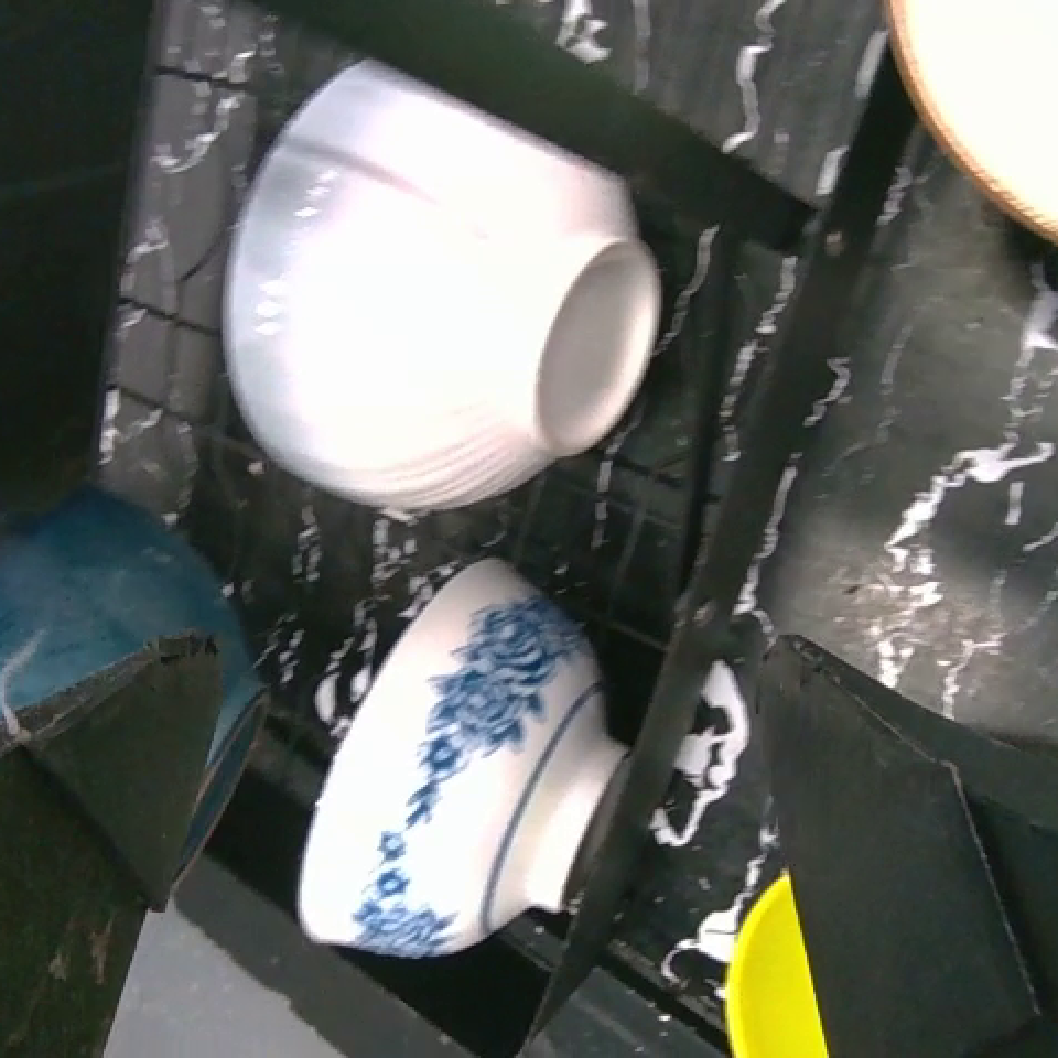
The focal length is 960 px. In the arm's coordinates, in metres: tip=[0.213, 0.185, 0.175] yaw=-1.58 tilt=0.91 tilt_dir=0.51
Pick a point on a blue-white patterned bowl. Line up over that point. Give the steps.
Blue-white patterned bowl: pixel (73, 583)
Spot straight below the gripper: (792, 542)
Offset right in the picture: about -0.112 m
Offset up in the picture: about 0.002 m
Picture right, in the arm's axes = (cos(yaw), sin(yaw)) = (cos(-1.58), sin(-1.58)) = (-0.009, -1.000)
Picture up, in the arm's axes = (-sin(yaw), cos(yaw)) = (1.000, -0.009)
Move = offset right * picture right + offset up * picture up = -0.112 * (-0.009, -1.000) + 0.002 * (1.000, -0.009) = (0.003, 0.112) m
Target = tip + move = (0.213, 0.185) + (0.003, 0.112) = (0.216, 0.297) m
Distance to move = sqrt(0.003^2 + 0.112^2) = 0.112 m
Lined up before moving (within 0.02 m)? 0.112 >= 0.02, so no
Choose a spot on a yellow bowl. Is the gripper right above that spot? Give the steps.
Yellow bowl: pixel (754, 979)
Spot straight below the gripper: (792, 542)
Offset right in the picture: about 0.006 m, ignoring height (the point only appears left of the landing spot because of the viewpoint)
Offset up in the picture: about -0.114 m
Picture right, in the arm's axes = (cos(yaw), sin(yaw)) = (cos(-1.58), sin(-1.58)) = (-0.009, -1.000)
Picture up, in the arm's axes = (-sin(yaw), cos(yaw)) = (1.000, -0.009)
Move = offset right * picture right + offset up * picture up = 0.006 * (-0.009, -1.000) + (-0.114) * (1.000, -0.009) = (-0.114, -0.005) m
Target = tip + move = (0.213, 0.185) + (-0.114, -0.005) = (0.099, 0.180) m
Distance to move = sqrt((-0.114)^2 + (-0.005)^2) = 0.114 m
Lined up (within 0.02 m)? 0.114 >= 0.02, so no
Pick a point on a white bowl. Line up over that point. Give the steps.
White bowl: pixel (474, 765)
Spot straight below the gripper: (792, 542)
Offset right in the picture: about -0.046 m
Offset up in the picture: about -0.045 m
Picture right, in the arm's axes = (cos(yaw), sin(yaw)) = (cos(-1.58), sin(-1.58)) = (-0.009, -1.000)
Picture up, in the arm's axes = (-sin(yaw), cos(yaw)) = (1.000, -0.009)
Move = offset right * picture right + offset up * picture up = -0.046 * (-0.009, -1.000) + (-0.045) * (1.000, -0.009) = (-0.045, 0.046) m
Target = tip + move = (0.213, 0.185) + (-0.045, 0.046) = (0.168, 0.231) m
Distance to move = sqrt((-0.045)^2 + 0.046^2) = 0.064 m
Lined up before moving (within 0.02 m)? 0.064 >= 0.02, so no
